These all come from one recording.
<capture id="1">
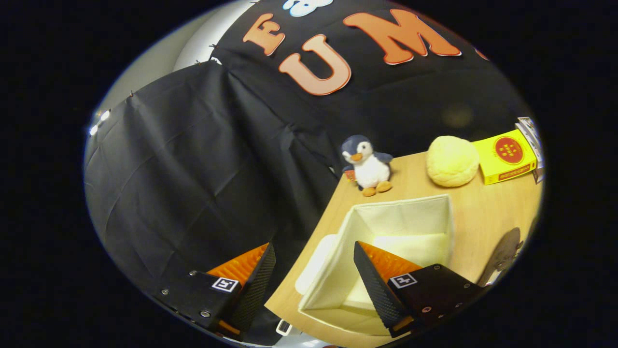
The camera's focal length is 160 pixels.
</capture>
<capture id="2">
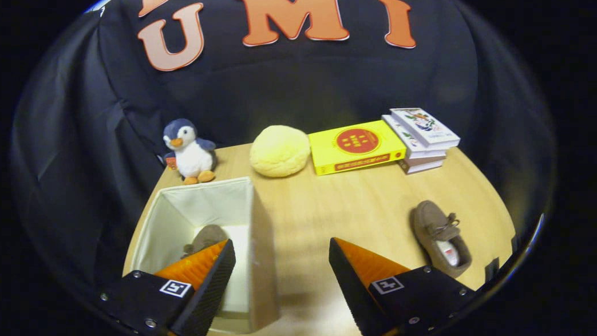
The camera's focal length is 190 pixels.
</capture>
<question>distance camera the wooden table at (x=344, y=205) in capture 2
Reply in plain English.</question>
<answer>I'd say 17.3 in.</answer>
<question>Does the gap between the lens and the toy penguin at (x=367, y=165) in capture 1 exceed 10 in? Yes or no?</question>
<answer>yes</answer>
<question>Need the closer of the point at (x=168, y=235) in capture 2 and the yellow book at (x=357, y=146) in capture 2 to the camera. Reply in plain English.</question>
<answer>The point at (x=168, y=235) in capture 2 is closer to the camera.</answer>
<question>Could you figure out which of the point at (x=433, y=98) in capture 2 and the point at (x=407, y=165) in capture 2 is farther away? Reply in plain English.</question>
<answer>The point at (x=433, y=98) in capture 2, I'd say.</answer>
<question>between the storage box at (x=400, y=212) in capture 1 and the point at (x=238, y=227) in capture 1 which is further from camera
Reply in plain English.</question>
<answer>Probably the point at (x=238, y=227) in capture 1.</answer>
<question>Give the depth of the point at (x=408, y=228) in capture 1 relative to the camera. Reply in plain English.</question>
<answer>Looks like 11.7 in.</answer>
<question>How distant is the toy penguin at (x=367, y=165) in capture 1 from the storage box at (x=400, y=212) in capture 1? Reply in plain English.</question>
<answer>Roughly 10.3 in.</answer>
